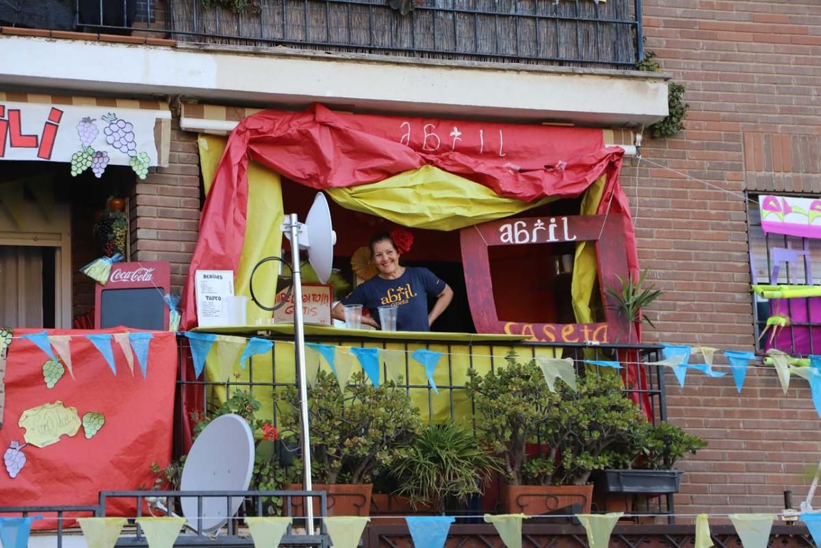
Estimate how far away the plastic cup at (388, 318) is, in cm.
1529.1
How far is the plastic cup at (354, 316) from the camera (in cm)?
1507.3
